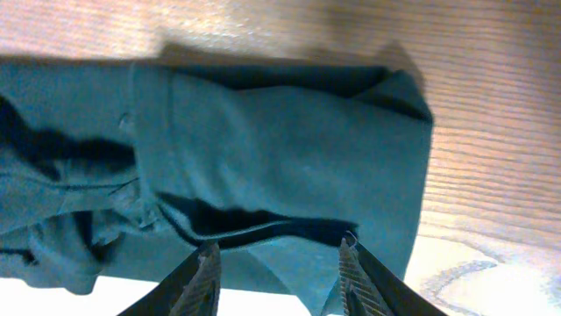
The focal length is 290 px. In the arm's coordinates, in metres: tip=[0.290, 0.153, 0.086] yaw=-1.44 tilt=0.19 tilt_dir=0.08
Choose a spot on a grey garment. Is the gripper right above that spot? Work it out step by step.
Grey garment: pixel (287, 148)
Spot straight below the gripper: (277, 195)
Offset right in the picture ≈ 0.005 m
Offset up in the picture ≈ 0.026 m
Picture right, in the arm's axes = (cos(yaw), sin(yaw)) = (cos(-1.44), sin(-1.44)) = (0.130, -0.991)
Picture up, in the arm's axes = (-sin(yaw), cos(yaw)) = (0.991, 0.130)
Move = offset right * picture right + offset up * picture up = 0.005 * (0.130, -0.991) + 0.026 * (0.991, 0.130) = (0.026, -0.002) m
Target = tip + move = (0.290, 0.153) + (0.026, -0.002) = (0.316, 0.151) m
Distance to move = sqrt(0.026^2 + (-0.002)^2) = 0.026 m
Lined up (within 0.02 m)? 0.026 >= 0.02, so no
